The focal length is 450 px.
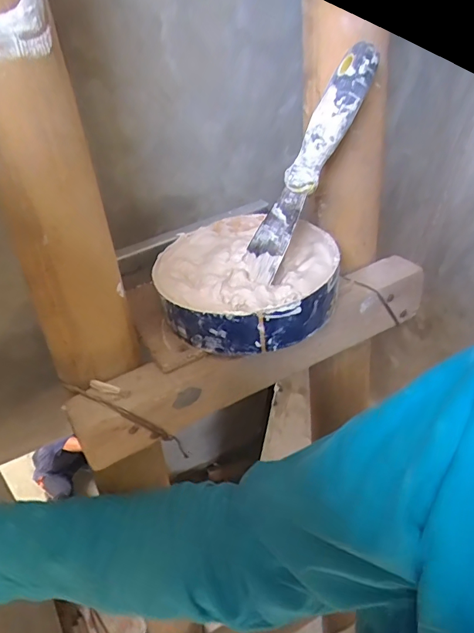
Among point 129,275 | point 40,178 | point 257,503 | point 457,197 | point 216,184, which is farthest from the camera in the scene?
point 457,197

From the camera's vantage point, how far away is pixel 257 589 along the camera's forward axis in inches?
12.38

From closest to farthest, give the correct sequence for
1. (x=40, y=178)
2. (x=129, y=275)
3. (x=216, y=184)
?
(x=40, y=178) → (x=129, y=275) → (x=216, y=184)

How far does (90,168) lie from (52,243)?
53mm

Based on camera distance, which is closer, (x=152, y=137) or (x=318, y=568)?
(x=318, y=568)

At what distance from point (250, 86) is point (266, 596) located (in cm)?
39.9

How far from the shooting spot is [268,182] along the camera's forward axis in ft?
1.63

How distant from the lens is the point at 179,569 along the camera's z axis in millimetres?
337

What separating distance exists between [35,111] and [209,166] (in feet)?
0.72

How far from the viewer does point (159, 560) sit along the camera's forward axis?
33.9 cm

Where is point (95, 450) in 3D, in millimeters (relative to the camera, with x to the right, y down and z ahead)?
(-95, 89, 303)

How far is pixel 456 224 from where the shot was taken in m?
0.72

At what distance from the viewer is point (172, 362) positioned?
1.081 ft

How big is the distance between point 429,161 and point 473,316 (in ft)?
0.94

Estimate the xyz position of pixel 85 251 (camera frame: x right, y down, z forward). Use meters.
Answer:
(-0.096, -0.041, 0.290)

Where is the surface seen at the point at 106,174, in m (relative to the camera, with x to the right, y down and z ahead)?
(-0.114, -0.124, 0.397)

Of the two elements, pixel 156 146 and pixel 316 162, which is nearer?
pixel 316 162

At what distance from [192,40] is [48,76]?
0.15 meters

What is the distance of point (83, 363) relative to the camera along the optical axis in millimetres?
319

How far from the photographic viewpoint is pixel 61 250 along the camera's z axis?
0.28 metres

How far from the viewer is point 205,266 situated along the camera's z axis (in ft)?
1.24

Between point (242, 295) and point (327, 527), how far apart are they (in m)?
0.17

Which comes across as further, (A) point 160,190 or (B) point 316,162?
(A) point 160,190
